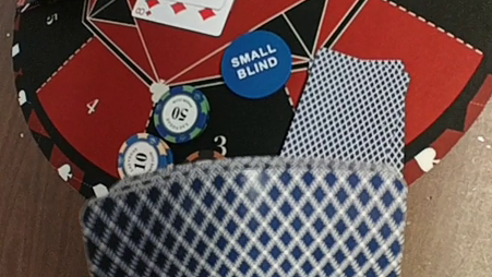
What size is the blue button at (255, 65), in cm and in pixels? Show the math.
True size ≈ 4.8 cm
Edge pixels: (224, 81), (288, 49)
Size in the image = √((288 − 224)² + (81 − 49)²) = 72 px
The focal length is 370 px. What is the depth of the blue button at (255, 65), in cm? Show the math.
Depth = focal length × true size / size in the image = 370 × 4.8 / 72 = 24.7 cm
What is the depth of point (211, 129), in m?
0.24
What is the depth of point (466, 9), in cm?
22.4
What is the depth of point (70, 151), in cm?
26.6
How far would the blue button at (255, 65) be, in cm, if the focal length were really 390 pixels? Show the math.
Depth = focal length × true size / size in the image = 390 × 4.8 / 72 = 26.0 cm
